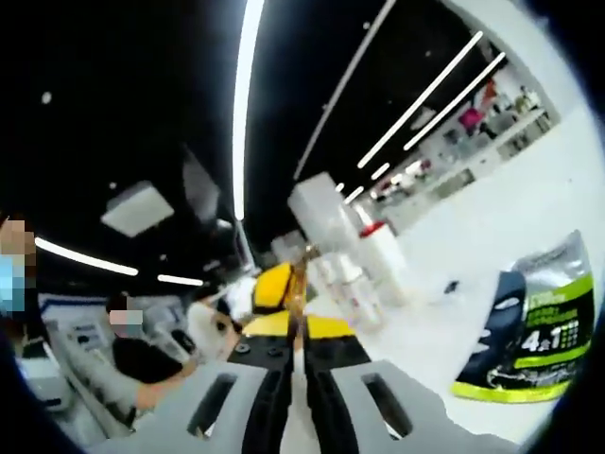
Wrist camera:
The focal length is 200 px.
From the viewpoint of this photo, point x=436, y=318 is 17.1 centimetres away.
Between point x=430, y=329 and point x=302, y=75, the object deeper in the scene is point x=302, y=75.
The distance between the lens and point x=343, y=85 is 227.9 centimetres.
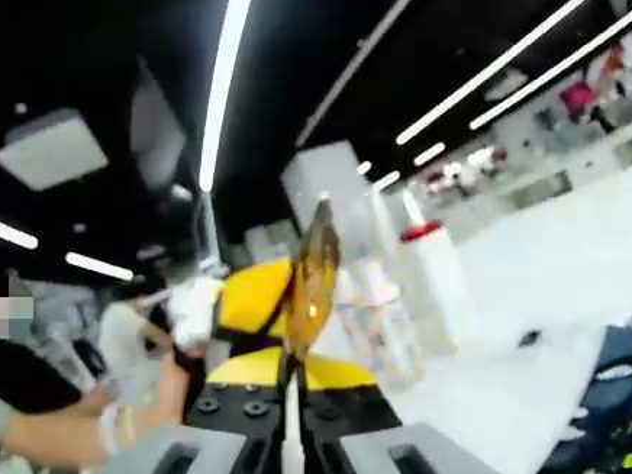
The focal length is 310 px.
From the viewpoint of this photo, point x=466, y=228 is 257.6 centimetres away.
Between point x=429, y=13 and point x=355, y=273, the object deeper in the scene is point x=429, y=13.
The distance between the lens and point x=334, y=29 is 249.1 centimetres.
